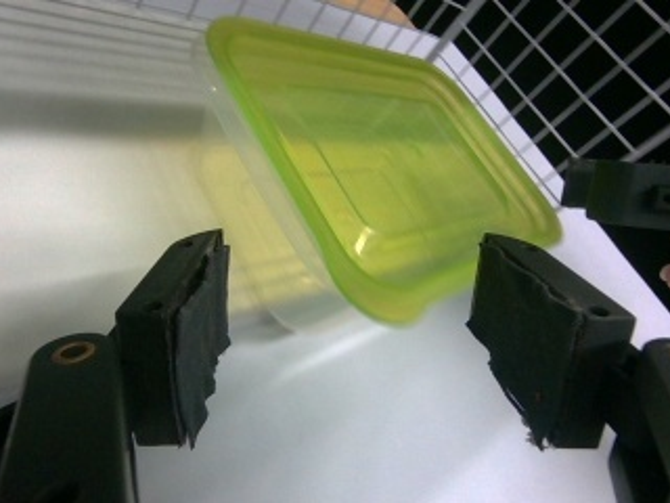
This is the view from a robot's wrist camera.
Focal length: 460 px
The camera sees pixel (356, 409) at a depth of 172 mm.
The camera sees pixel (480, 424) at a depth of 207 mm.
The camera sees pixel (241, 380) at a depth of 152 mm.
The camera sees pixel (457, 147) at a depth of 227 mm.
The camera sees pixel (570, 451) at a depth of 234 mm.
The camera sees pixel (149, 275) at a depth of 77 mm.
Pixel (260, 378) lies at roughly 156 mm from the camera.
